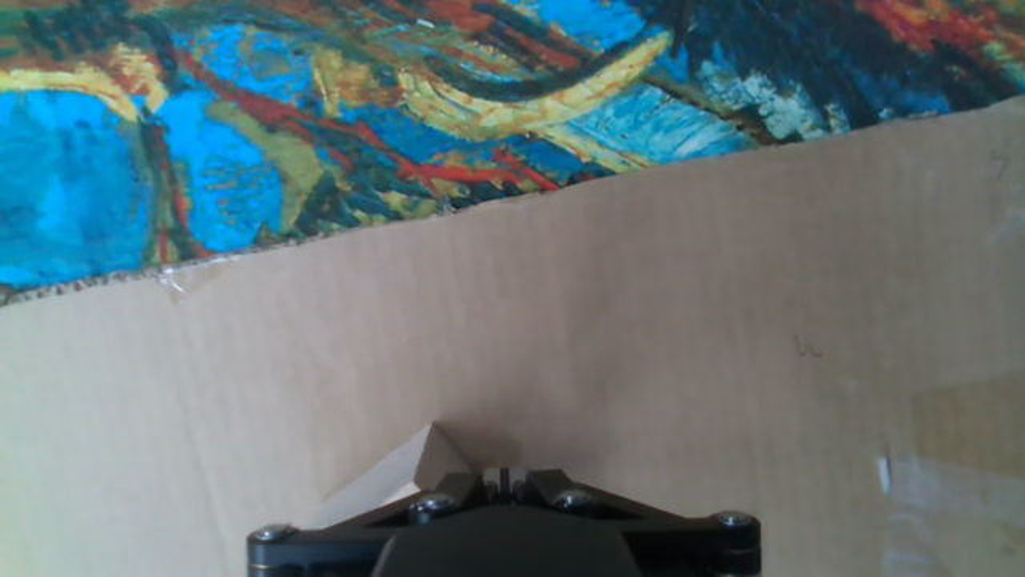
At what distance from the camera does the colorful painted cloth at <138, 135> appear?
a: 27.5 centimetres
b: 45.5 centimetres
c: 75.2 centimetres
a
